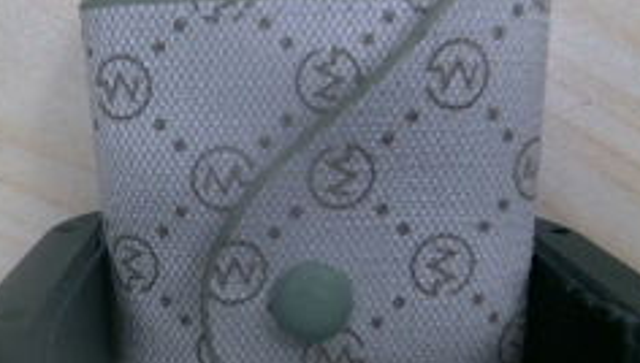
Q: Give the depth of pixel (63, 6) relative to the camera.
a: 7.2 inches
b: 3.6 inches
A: b
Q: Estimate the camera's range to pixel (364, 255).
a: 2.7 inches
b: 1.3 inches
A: a
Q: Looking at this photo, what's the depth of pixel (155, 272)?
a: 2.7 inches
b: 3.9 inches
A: a
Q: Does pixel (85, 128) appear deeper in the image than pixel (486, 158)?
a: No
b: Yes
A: b
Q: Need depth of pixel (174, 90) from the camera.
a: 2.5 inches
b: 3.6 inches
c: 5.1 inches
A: a
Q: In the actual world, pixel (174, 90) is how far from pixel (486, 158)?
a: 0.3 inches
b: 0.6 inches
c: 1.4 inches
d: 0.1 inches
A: c
